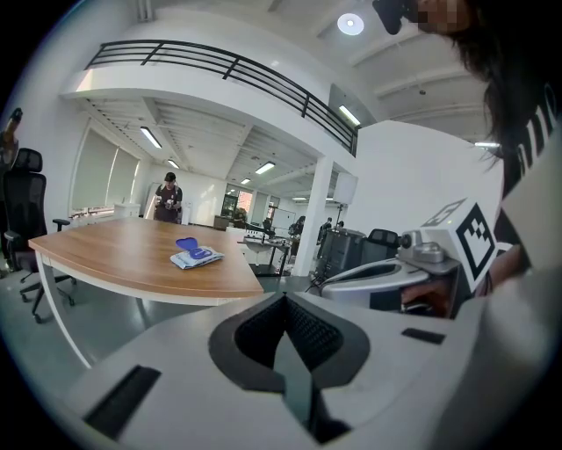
**Question:** From the camera, how far is the wet wipes pack seen at column 197, row 256?
Options: 2.12 meters | 0.22 meters | 1.00 meters | 0.47 meters
**Answer:** 0.47 meters

**Question:** Would you say point column 342, row 239 sits under 1 meter away from the camera?
Options: Yes | No
**Answer:** No

**Question:** How far into the scene is point column 343, row 182, counting from the camera?
Options: 0.95 meters | 1.65 meters
**Answer:** 1.65 meters

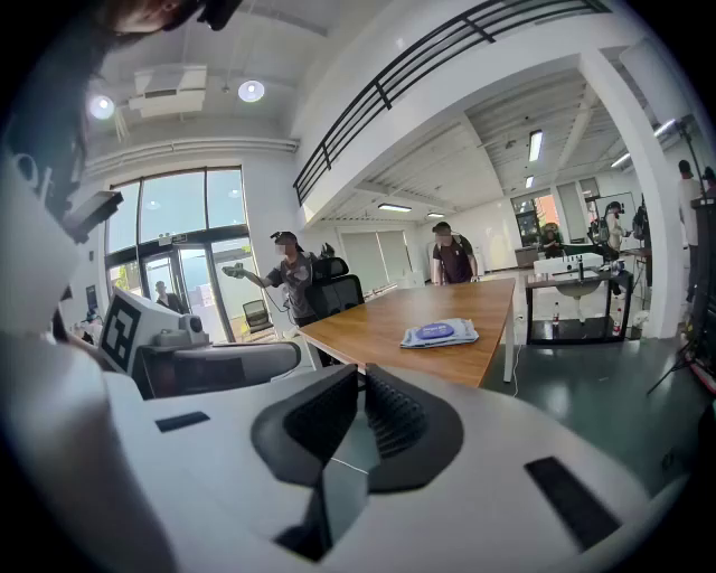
**Question:** From the camera, how far is the wipes pack seen at column 439, row 332?
Options: 0.47 meters | 0.24 meters | 0.12 meters
**Answer:** 0.47 meters

**Question:** Would you say point column 233, row 357 sits under 0.05 meters away from the camera?
Options: Yes | No
**Answer:** No

**Question:** How far into the scene is point column 245, row 332, counting from the camera?
Options: 6.23 meters | 3.37 meters | 11.50 meters | 21.26 meters
**Answer:** 3.37 meters

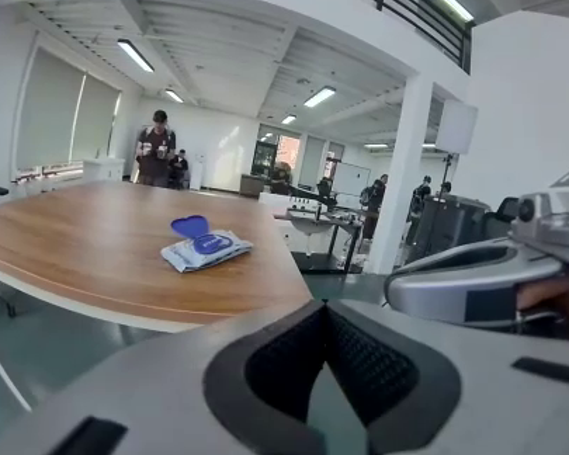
**Question:** From the camera, how far is point column 226, row 221?
Options: 0.86 meters | 0.60 meters
**Answer:** 0.86 meters

**Question:** Would you say the white column seen at column 412, row 170 sits under 3 meters away from the camera?
Options: Yes | No
**Answer:** Yes

**Question:** How far into the scene is point column 493, row 127, counting from the camera?
Options: 1.05 meters | 1.54 meters
**Answer:** 1.54 meters

